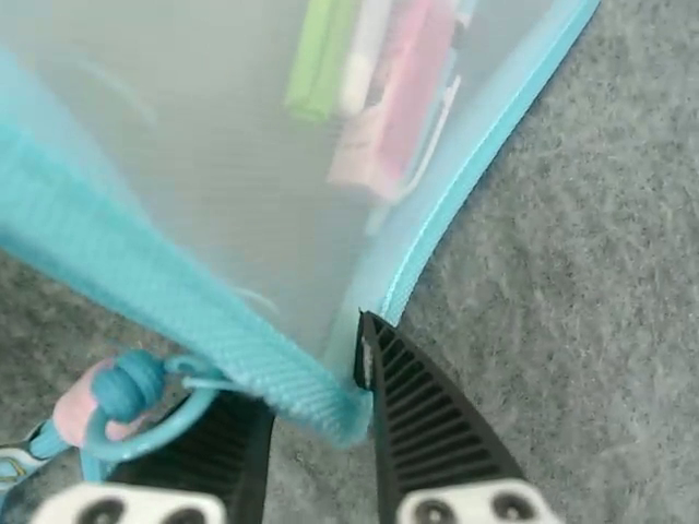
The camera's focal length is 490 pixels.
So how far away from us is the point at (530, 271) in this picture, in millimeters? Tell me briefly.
The point at (530, 271) is at a depth of 188 mm.
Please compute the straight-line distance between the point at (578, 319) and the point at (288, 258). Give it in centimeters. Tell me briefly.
The estimated distance from the point at (288, 258) to the point at (578, 319) is 11.5 cm.
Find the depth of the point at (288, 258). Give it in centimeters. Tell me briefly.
Measured from the camera, the point at (288, 258) is 15.9 cm away.
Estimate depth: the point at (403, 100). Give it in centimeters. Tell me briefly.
Looking through the camera, the point at (403, 100) is about 17.3 cm away.
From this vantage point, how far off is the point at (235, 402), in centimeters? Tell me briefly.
The z-distance from the camera to the point at (235, 402) is 10.1 cm.
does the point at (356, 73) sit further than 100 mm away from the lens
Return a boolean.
true
